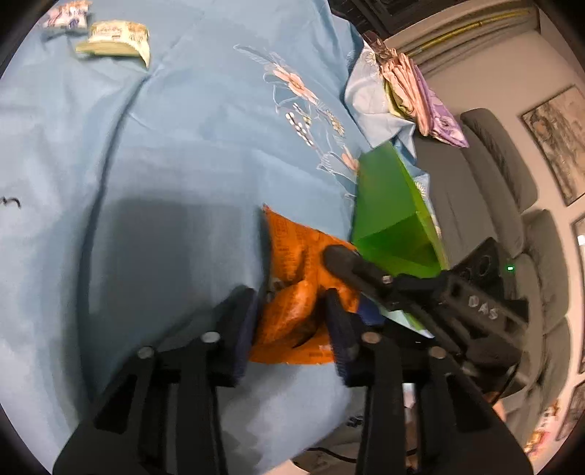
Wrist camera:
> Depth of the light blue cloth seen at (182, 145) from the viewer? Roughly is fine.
It's 0.13 m away.
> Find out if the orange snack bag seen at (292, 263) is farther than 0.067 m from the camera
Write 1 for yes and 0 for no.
1
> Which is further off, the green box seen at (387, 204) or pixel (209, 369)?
That would be the green box seen at (387, 204).
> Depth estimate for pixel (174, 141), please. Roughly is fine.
Approximately 0.13 m.
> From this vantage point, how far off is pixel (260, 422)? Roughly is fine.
That's 0.10 m.
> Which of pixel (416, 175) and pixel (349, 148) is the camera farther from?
Pixel (416, 175) is the more distant one.
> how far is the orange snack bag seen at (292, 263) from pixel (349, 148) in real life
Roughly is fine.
Just about 0.32 m.
